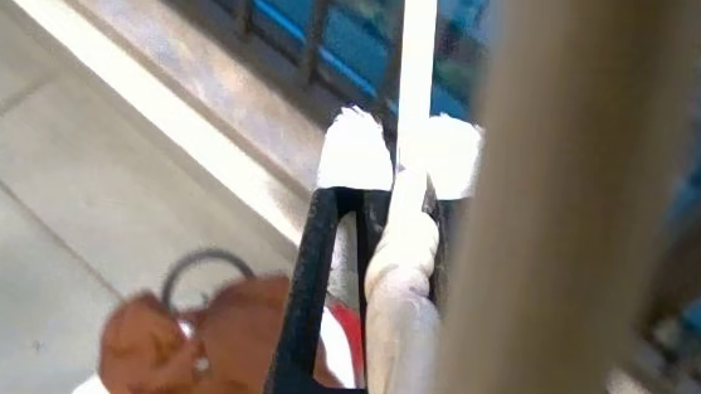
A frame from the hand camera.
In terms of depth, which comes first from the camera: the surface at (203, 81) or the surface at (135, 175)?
the surface at (203, 81)
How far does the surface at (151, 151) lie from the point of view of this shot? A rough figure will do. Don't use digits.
one hundred fifty-two centimetres
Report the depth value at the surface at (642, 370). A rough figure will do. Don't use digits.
one hundred six centimetres
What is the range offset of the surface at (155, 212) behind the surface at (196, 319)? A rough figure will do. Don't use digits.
fifty-six centimetres
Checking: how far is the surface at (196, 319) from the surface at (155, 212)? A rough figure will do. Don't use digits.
sixty centimetres
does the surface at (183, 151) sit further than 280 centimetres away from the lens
no
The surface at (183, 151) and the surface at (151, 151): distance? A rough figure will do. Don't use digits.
nine centimetres
